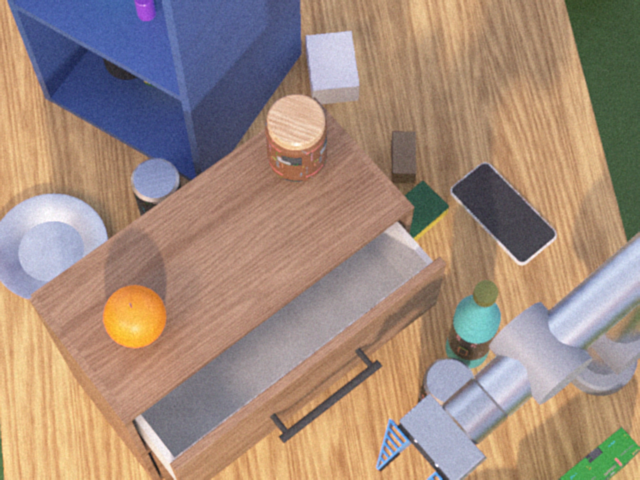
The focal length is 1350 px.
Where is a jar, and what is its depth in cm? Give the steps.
Location: (296, 138)
Edges: (266, 138), (326, 138)
Apparent size = 326 − 266 = 60 px
Actual size ≈ 6.9 cm
Distance from the camera = focal length × actual size ÷ apparent size = 1350 × 6.9 ÷ 60 = 155.2 cm
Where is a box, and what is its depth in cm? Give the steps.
Location: (403, 157)
Edges: (403, 131), (403, 183)
Apparent size = 183 − 131 = 52 px
Actual size ≈ 7.6 cm
Distance from the camera = focal length × actual size ÷ apparent size = 1350 × 7.6 ÷ 52 = 197.3 cm
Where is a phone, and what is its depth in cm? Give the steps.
Location: (503, 213)
Edges: (465, 176), (540, 251)
Apparent size = √((540 − 465)² + (251 − 176)²) = 106 px
Actual size ≈ 15.5 cm
Distance from the camera = focal length × actual size ÷ apparent size = 1350 × 15.5 ÷ 106 = 197.4 cm
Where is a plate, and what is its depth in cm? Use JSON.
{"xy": [45, 240], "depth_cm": 194.0}
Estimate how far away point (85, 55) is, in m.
2.04
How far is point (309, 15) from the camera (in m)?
2.09
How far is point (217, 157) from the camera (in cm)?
194.8
